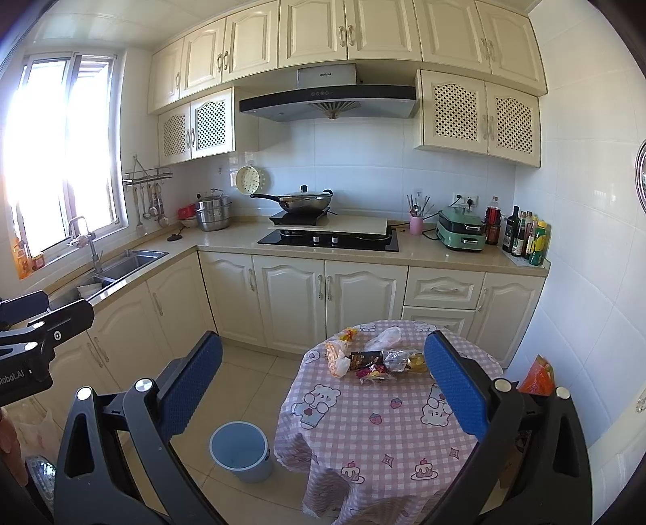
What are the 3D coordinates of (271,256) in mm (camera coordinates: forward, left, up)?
(1279, 263, 31)

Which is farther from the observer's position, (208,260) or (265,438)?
(208,260)

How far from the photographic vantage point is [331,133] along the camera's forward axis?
1.492m

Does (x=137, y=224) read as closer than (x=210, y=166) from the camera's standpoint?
Yes

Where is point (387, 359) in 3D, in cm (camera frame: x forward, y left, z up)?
(57.5, -16.3, -24.1)

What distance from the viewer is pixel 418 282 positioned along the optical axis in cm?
113.4

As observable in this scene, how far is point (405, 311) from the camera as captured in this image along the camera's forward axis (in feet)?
3.969

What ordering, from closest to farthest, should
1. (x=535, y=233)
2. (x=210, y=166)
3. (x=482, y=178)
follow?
(x=535, y=233) < (x=482, y=178) < (x=210, y=166)

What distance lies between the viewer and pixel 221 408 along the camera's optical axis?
115.8 centimetres

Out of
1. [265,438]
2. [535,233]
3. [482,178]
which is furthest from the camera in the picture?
[482,178]

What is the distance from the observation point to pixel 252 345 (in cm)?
160.8

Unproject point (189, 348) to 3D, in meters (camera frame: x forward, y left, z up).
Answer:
(1.333, 0.835, -0.539)

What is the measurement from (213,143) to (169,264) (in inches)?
32.45

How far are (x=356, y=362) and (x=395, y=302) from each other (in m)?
0.650

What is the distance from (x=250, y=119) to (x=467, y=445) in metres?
1.932

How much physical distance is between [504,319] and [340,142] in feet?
4.852

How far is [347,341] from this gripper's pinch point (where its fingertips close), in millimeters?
614

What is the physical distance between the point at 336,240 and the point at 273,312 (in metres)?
0.565

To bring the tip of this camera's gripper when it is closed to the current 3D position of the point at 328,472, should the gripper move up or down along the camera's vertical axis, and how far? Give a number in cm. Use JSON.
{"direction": "down", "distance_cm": 38.6}

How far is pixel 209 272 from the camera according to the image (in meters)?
1.441

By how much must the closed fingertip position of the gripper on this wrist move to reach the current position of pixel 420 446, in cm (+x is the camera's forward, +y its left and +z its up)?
(24.7, -20.0, -34.0)

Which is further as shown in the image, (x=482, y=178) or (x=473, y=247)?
(x=482, y=178)

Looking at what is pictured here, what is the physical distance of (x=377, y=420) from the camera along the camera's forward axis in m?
0.458

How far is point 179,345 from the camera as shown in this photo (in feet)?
4.100

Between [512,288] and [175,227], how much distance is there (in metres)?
2.346

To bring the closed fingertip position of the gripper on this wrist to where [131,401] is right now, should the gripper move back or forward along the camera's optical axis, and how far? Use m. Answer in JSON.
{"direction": "back", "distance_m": 0.072}

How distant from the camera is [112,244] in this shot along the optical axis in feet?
4.011
